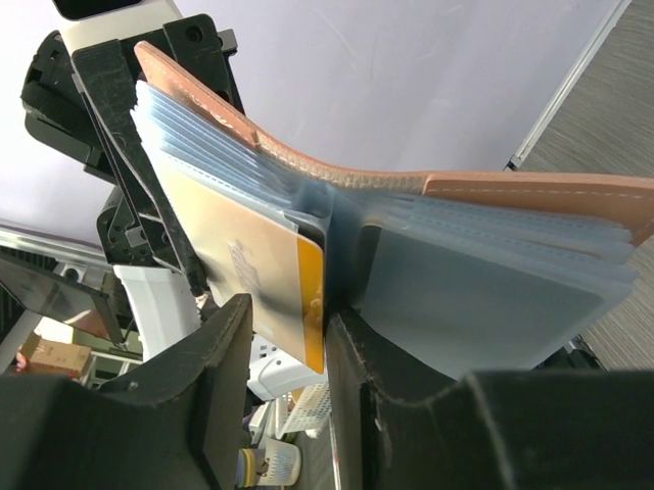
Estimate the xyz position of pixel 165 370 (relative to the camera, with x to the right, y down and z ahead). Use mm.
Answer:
(-30, 23, 80)

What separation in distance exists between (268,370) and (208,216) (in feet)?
1.205

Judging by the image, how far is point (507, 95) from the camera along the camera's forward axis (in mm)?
649

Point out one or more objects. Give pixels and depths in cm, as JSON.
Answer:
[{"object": "orange-edged credit card", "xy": [261, 265], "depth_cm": 13.0}, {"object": "sleeves", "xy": [480, 296], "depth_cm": 11.1}]

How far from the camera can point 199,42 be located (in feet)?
0.635

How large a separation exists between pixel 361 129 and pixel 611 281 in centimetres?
59.0

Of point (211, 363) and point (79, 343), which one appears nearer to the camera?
point (211, 363)

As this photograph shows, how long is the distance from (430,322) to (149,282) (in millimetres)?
291

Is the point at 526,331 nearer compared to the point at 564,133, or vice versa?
the point at 526,331

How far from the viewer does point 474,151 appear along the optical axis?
0.696 metres

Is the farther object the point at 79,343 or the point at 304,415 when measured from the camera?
the point at 79,343

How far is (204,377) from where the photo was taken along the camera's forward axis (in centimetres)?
7.8

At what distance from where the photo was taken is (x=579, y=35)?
607 millimetres

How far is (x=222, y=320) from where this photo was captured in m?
0.115

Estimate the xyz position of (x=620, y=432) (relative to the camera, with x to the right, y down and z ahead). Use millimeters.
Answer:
(21, 14, 33)

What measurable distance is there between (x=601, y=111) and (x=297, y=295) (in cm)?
51.2

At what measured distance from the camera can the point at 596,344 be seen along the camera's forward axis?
432 millimetres

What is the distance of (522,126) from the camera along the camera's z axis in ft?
2.221
